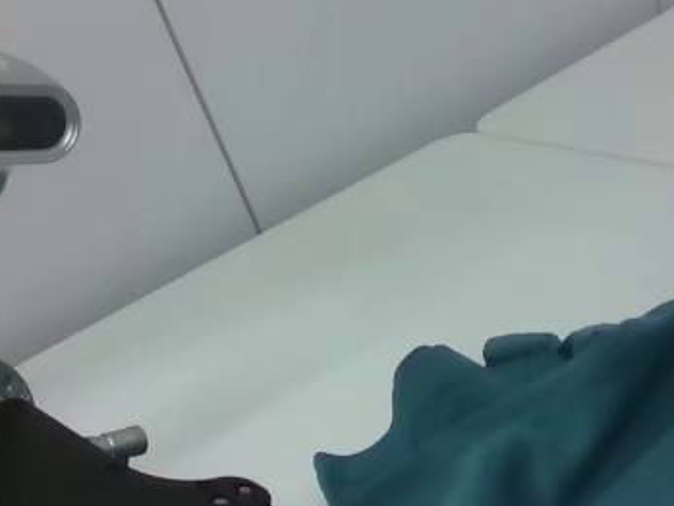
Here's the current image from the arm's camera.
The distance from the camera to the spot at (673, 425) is 0.445 m.
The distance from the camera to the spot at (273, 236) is 0.846 m.
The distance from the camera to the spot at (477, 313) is 0.608 m.
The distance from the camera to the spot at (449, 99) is 0.930 m.
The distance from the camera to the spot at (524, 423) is 0.482 m.
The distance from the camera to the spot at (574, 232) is 0.652 m.
